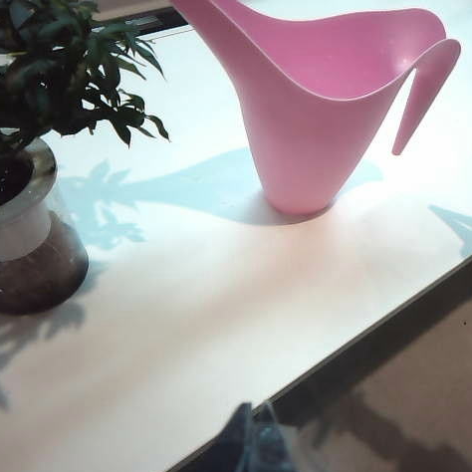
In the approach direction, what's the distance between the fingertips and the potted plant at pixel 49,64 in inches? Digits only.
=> 6.7
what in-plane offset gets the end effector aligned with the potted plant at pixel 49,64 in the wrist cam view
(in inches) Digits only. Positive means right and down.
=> -4.5, -1.8
